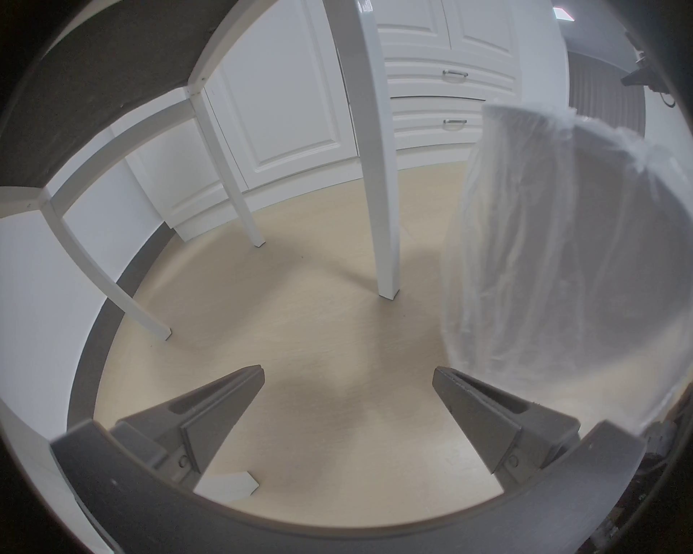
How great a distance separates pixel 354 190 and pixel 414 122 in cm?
33.9

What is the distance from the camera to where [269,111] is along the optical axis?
421mm

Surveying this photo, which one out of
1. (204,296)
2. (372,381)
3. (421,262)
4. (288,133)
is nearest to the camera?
(372,381)

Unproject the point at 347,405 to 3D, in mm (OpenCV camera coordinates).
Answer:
(1, 148, 191)

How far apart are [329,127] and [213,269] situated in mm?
552

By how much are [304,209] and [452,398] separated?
1.920 feet

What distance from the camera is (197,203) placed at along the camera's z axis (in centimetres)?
55.6

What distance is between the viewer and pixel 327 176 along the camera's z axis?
626 millimetres

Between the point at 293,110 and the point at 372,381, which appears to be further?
the point at 293,110

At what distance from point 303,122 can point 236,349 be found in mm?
634

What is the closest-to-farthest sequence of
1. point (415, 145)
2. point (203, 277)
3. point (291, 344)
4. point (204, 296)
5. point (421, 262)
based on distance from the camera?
1. point (291, 344)
2. point (421, 262)
3. point (204, 296)
4. point (203, 277)
5. point (415, 145)

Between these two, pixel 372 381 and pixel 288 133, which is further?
pixel 288 133

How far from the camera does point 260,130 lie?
0.45m

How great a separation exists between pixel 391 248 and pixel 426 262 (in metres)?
0.14

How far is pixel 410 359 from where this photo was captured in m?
0.21

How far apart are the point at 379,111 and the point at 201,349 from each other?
0.42 m

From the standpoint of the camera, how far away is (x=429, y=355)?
209mm

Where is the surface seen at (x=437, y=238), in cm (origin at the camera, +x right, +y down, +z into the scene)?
(18.4, -7.8, 35.0)

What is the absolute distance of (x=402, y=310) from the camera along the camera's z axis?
26.1 cm

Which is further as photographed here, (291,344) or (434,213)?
(434,213)

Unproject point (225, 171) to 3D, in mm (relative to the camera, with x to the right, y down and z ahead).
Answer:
(-257, -226, 322)

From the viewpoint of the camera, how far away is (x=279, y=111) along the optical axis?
428 mm

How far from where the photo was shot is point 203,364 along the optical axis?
25.3 cm
